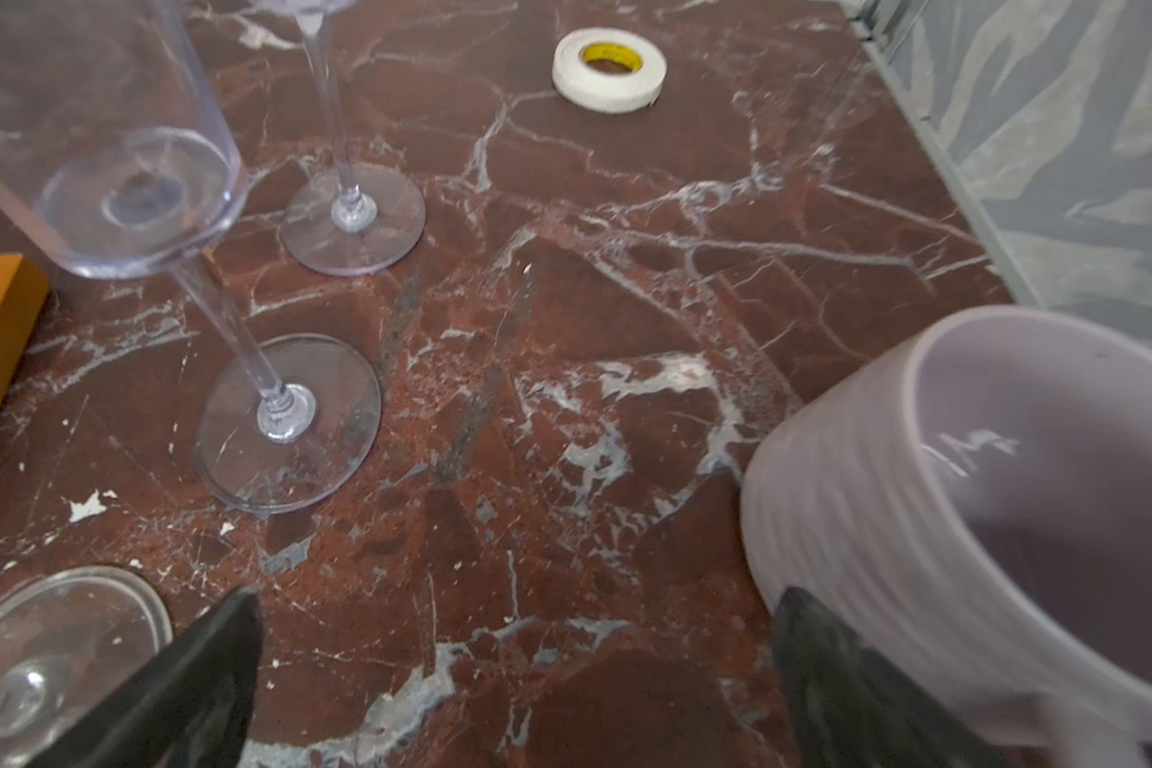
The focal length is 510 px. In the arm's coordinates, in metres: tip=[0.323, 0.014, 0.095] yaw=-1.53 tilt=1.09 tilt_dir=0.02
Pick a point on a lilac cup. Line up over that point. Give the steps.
Lilac cup: at (1060, 489)
Going straight down, the gripper lands at: (497, 652)
Error right in the picture ≈ 0.170 m
Error up in the picture ≈ 0.035 m
Picture right, in the arm's axes = (cos(yaw), sin(yaw)) = (cos(-1.53), sin(-1.53)) = (0.041, -0.999)
Picture up, in the arm's axes = (-sin(yaw), cos(yaw)) = (0.999, 0.041)
Move = error right · picture right + error up · picture up = 0.170 · (0.041, -0.999) + 0.035 · (0.999, 0.041) = (0.042, -0.168) m
New position = tip + move = (0.323, 0.014) + (0.042, -0.168) = (0.365, -0.154) m
Length of the move = √(0.042² + (-0.168)²) = 0.173 m
Lined up before moving (within 0.02 m)? 0.173 ≥ 0.02, so no
